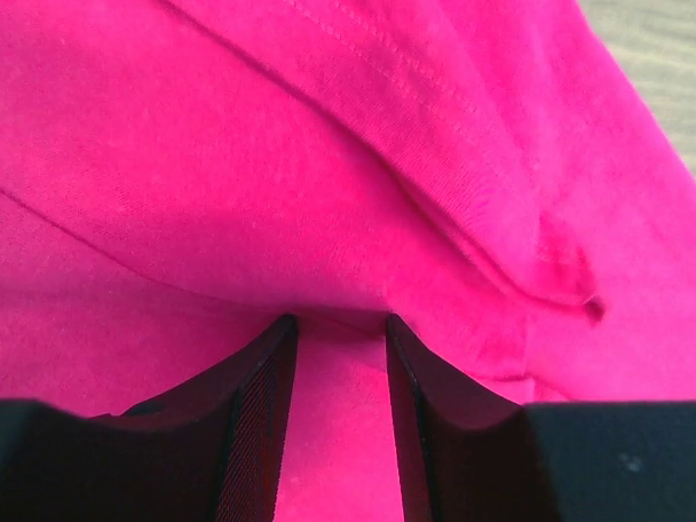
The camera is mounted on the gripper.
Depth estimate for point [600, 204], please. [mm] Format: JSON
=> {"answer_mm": 176}
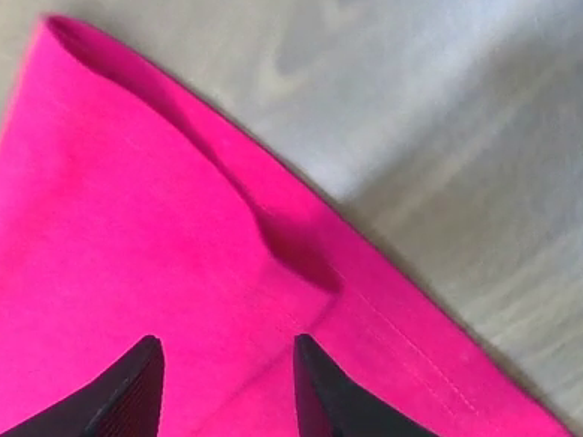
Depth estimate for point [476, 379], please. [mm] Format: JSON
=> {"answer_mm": 181}
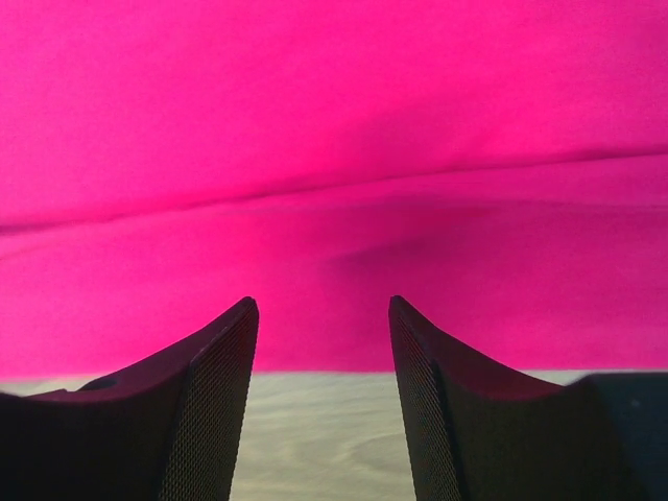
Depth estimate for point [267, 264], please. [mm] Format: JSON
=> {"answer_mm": 192}
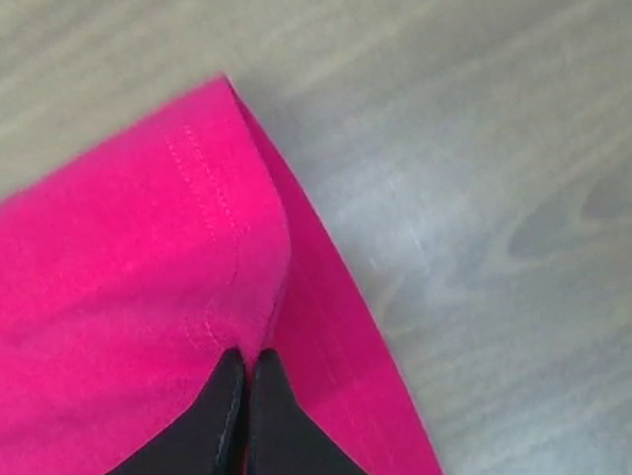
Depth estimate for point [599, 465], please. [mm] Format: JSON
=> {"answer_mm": 219}
